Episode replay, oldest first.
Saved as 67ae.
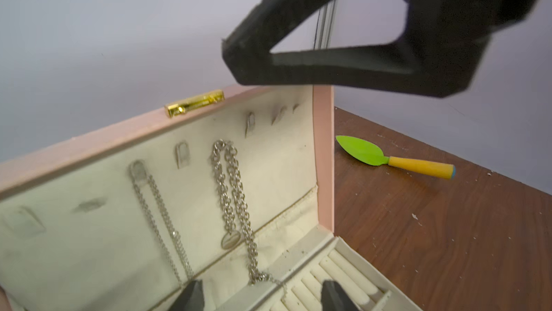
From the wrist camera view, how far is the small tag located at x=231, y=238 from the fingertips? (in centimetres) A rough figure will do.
about 11 centimeters

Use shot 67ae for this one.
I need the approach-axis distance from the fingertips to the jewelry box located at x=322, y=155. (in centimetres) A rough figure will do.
about 14 centimeters

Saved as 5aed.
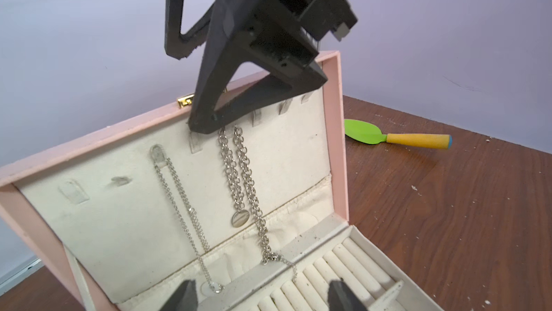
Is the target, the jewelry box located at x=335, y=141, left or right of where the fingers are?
right

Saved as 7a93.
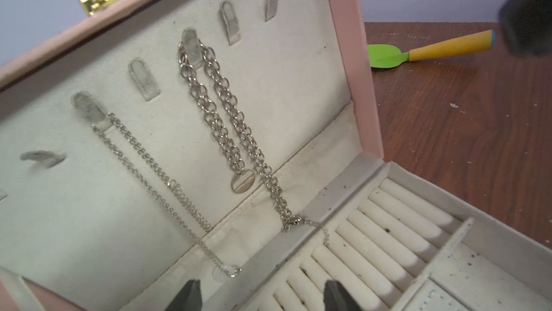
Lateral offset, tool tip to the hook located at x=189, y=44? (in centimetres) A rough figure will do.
left: 4 centimeters

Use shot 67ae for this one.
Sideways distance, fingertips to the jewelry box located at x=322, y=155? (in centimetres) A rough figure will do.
right: 6 centimeters

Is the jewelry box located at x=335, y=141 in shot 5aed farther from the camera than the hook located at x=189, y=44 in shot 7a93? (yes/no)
yes

